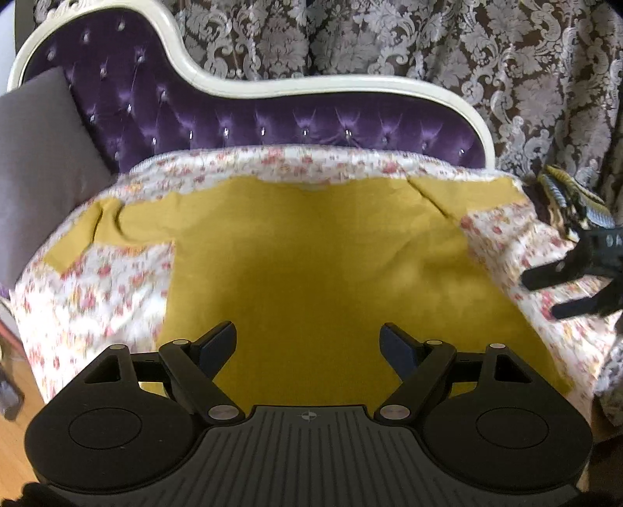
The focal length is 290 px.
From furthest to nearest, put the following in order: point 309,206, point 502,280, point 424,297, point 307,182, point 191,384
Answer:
1. point 307,182
2. point 309,206
3. point 502,280
4. point 424,297
5. point 191,384

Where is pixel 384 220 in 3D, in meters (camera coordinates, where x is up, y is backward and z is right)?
(0.058, -0.414, 0.113)

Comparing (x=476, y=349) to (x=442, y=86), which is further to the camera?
(x=442, y=86)

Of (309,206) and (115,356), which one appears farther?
(309,206)

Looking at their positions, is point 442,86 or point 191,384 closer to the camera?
point 191,384

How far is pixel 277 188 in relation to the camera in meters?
0.469

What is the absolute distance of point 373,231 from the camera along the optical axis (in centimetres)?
39.4

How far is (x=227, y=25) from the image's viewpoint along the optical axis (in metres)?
0.469

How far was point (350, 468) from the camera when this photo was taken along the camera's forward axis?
44mm

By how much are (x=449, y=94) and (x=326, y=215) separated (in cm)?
44.9

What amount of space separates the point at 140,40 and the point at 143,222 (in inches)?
18.77

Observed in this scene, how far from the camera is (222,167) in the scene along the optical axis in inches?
21.74

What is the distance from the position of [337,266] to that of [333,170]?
277mm

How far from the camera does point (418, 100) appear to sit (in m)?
0.540

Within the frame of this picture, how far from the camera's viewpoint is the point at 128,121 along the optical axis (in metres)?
0.542

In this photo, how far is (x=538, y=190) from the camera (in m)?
0.538

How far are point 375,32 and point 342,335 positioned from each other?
583 mm

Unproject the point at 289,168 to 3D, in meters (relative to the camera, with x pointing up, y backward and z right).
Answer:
(0.177, -0.540, -0.036)

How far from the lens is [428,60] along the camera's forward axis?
0.523m

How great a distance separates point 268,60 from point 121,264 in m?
0.538

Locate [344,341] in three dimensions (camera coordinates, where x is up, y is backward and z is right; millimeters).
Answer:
(-74, -258, 33)

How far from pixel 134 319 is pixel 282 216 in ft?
0.792

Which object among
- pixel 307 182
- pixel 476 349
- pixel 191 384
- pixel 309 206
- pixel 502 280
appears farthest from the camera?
pixel 307 182
